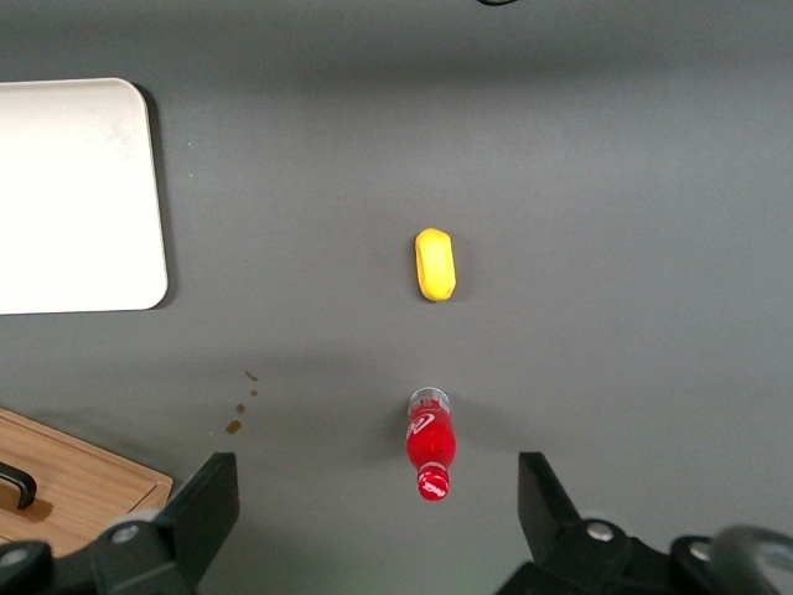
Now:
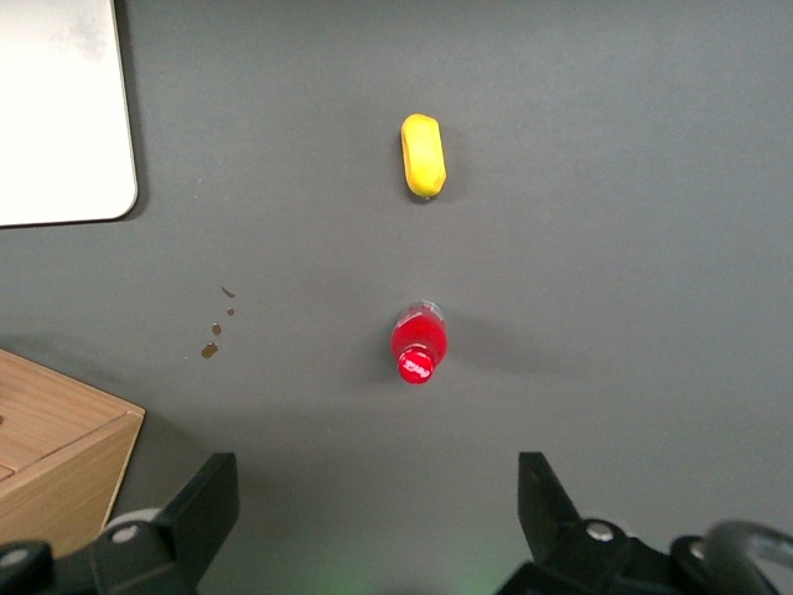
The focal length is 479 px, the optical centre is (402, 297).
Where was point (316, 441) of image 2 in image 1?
[330, 508]
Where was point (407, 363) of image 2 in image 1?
[426, 485]
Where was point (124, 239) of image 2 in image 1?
[154, 326]
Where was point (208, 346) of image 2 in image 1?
[232, 423]
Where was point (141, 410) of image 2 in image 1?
[170, 480]
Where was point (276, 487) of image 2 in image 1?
[293, 547]
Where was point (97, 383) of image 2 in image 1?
[127, 454]
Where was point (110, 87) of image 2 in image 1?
[143, 188]
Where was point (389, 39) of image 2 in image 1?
[406, 153]
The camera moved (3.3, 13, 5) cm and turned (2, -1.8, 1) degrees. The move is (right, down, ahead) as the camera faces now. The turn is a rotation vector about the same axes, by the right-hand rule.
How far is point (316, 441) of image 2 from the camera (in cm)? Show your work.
In image 1: (330, 508)
Lens distortion: small
With the camera's turn undone = (330, 508) rotated by (-2, 1.8, -1) degrees = (348, 528)
Parallax in y = 528 - 441 = 87 px
Pixels from centre = 528 - 297 = 231 px
Depth = (focal length * move down - pixels from centre * move ahead) / parallax = (479 * 13 - 231 * 5) / 87 = (6227 - 1155) / 87 = 5072 / 87 = 58.3 cm
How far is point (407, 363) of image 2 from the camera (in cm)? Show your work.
In image 1: (426, 485)
Lens distortion: small
With the camera's turn undone = (426, 485) rotated by (-2, 1.8, -1) degrees = (445, 504)
Parallax in y = 504 - 363 = 141 px
Pixels from centre = 504 - 297 = 207 px
Depth = (focal length * move down - pixels from centre * move ahead) / parallax = (479 * 13 - 207 * 5) / 141 = (6227 - 1035) / 141 = 5192 / 141 = 36.8 cm
